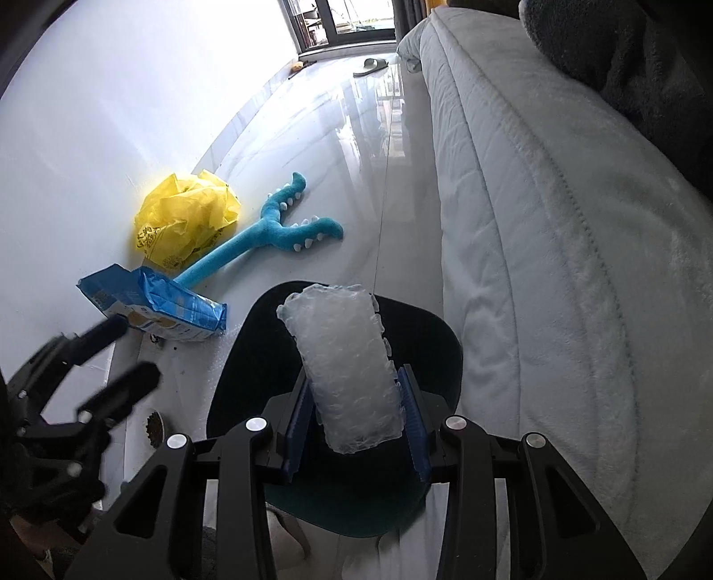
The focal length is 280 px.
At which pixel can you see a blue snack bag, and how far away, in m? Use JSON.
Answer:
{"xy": [156, 308], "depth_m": 0.397}

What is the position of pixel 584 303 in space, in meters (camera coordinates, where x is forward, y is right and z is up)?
(0.080, 0.091, -0.001)

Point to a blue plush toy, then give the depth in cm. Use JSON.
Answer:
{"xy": [268, 241], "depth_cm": 65.5}

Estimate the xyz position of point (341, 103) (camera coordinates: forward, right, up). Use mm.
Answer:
(957, -61, 848)

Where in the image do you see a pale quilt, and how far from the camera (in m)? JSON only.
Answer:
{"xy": [557, 268], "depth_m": 0.098}

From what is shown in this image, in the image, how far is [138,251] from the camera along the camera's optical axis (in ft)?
2.11

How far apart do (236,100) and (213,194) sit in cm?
73.6

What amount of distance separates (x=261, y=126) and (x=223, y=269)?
782mm

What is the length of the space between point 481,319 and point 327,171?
0.74 metres

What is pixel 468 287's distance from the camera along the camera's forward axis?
196 millimetres

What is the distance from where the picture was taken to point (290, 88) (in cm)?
117.6

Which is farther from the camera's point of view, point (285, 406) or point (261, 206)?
point (261, 206)

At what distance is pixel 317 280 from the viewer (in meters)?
0.61

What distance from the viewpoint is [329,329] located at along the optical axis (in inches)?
4.15

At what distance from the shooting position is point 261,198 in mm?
773

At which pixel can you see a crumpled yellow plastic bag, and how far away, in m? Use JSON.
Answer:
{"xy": [187, 219], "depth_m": 0.626}

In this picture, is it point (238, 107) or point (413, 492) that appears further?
point (238, 107)

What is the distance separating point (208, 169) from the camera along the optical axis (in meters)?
0.89

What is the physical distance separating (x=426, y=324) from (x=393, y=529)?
0.19 m

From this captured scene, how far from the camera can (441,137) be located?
0.32 m

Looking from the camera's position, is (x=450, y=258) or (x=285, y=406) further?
(x=450, y=258)
